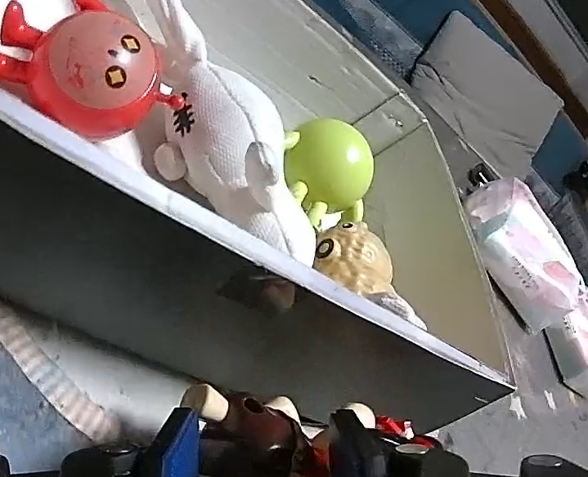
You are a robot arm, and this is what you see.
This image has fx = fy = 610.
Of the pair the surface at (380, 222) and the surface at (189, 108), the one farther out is the surface at (380, 222).
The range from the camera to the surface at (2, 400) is six inches.
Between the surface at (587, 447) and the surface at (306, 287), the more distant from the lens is the surface at (587, 447).
